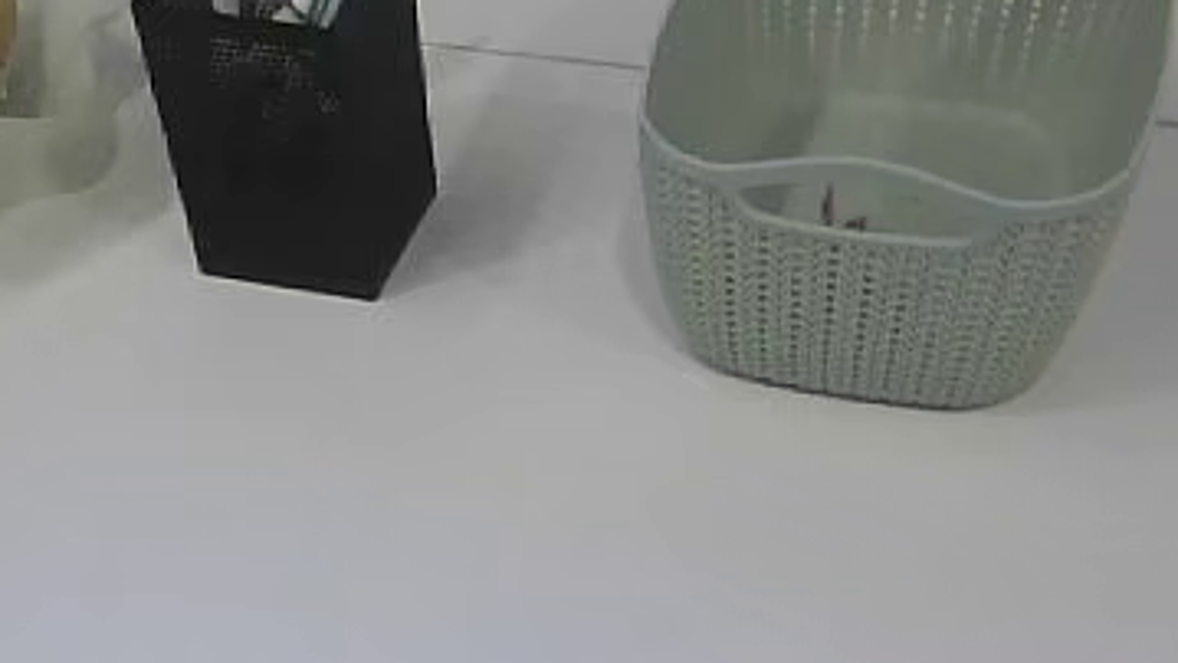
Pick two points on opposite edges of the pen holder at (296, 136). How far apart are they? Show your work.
Real size ≈ 9.0 cm
Edge pixels: (163, 120), (424, 92)
Size in pixels = √((424 - 163)² + (120 - 92)²) = 262 px
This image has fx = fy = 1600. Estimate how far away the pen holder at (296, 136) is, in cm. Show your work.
Distance from the camera = focal length × real size / size in pixels = 1600 × 9.0 / 262 = 55.0 cm
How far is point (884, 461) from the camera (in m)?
0.509
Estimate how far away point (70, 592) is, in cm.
49.1
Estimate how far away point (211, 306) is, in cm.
58.2
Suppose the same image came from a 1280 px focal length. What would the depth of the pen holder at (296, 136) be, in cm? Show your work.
Distance from the camera = focal length × real size / size in pixels = 1280 × 9.0 / 262 = 44.0 cm
